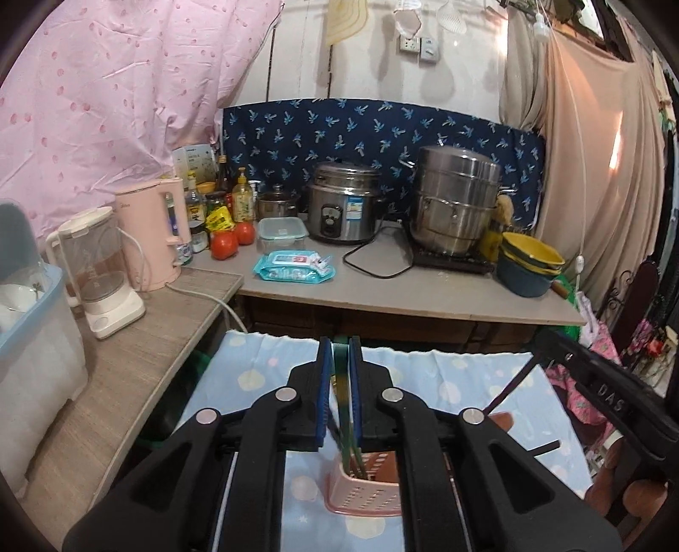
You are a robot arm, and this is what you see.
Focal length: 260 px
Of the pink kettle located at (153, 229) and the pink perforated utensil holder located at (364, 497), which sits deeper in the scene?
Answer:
I think the pink kettle.
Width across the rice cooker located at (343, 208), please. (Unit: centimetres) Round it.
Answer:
About 22 centimetres across.
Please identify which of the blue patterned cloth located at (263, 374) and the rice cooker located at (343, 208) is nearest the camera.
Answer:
The blue patterned cloth is closer to the camera.
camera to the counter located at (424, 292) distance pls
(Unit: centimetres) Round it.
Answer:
65 centimetres, roughly.
